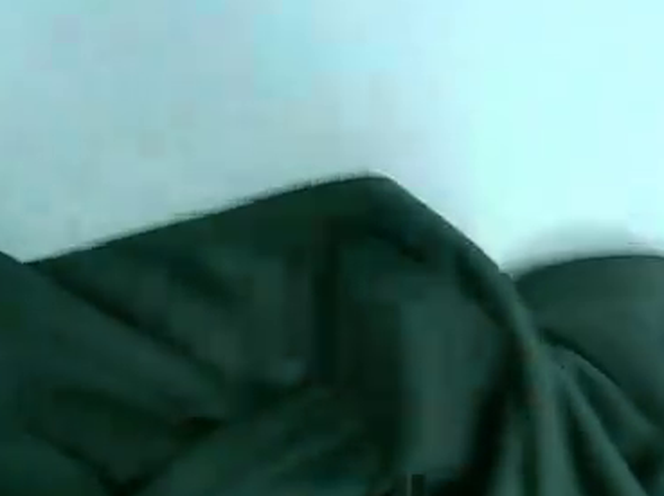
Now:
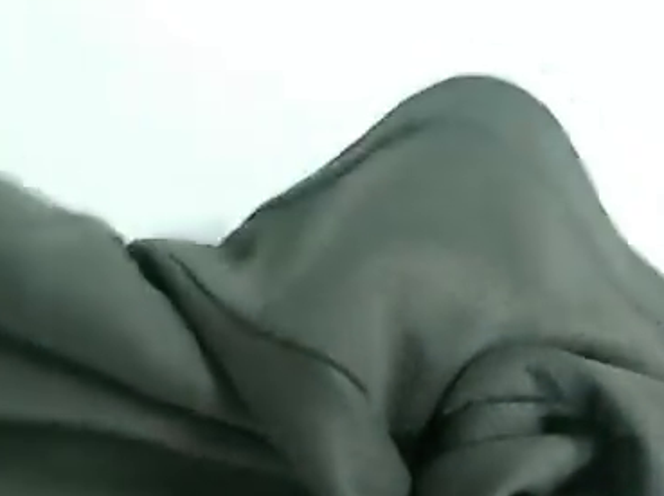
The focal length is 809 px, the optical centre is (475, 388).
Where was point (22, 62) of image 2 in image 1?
out of view
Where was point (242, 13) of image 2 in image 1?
out of view
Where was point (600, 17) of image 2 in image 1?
out of view
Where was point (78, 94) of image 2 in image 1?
out of view
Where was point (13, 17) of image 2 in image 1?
out of view
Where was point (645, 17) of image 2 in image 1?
out of view
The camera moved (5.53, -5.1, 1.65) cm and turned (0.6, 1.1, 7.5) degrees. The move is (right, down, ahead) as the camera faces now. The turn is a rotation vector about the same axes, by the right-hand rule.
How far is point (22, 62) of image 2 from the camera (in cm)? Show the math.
Match in image 1: out of view, so can't triangulate
Estimated depth ≈ 20.9 cm
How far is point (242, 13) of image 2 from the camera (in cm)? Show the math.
Match in image 1: out of view, so can't triangulate
Estimated depth ≈ 21.7 cm
